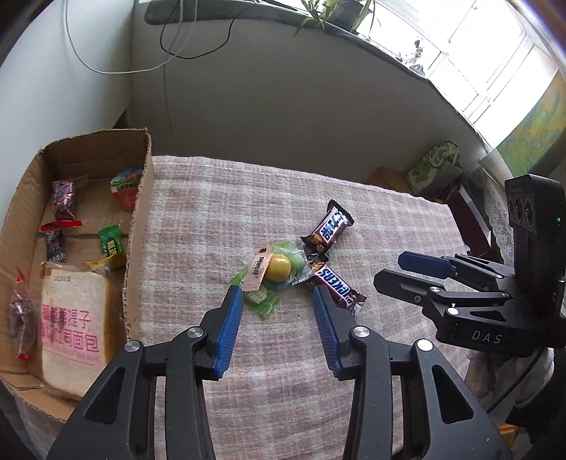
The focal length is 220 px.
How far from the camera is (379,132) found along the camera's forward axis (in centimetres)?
66.6

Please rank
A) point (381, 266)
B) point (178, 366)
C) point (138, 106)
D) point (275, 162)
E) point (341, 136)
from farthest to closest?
point (275, 162) → point (341, 136) → point (138, 106) → point (381, 266) → point (178, 366)

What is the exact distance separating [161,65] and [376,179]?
905 mm

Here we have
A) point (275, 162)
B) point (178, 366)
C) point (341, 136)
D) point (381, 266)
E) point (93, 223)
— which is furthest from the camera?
point (275, 162)

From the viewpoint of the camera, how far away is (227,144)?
64.8 centimetres

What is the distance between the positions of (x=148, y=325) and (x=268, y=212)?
0.174 m

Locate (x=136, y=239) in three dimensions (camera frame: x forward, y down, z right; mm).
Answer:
(139, 3, -108)

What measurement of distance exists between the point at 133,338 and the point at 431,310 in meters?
0.192

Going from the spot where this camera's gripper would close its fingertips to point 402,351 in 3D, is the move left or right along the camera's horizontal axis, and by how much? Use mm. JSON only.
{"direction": "right", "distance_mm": 47}

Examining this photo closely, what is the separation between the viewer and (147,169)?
0.533ft

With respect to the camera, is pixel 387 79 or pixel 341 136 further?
pixel 341 136

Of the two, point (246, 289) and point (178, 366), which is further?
point (246, 289)

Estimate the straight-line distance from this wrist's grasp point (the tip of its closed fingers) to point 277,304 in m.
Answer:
0.079

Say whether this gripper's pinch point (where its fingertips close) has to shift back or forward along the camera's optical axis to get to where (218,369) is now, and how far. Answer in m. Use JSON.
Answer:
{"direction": "back", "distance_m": 0.066}

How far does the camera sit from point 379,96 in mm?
528

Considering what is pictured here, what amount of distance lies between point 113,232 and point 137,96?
536mm

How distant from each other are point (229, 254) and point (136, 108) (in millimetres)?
606

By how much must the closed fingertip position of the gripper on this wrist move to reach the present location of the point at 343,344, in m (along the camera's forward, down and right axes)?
(-0.060, 0.006, 0.024)

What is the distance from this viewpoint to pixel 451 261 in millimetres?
151

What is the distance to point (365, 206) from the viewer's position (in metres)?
0.308

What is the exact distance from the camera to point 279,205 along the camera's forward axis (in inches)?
10.12

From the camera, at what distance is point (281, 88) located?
50.1cm

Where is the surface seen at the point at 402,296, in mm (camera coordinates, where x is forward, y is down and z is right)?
(130, 43, 86)

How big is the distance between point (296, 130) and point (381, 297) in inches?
22.71

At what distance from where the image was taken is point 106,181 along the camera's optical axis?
0.193m

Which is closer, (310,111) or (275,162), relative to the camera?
(310,111)

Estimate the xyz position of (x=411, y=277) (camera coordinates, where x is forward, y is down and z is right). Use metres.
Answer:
(0.131, 0.030, 0.094)
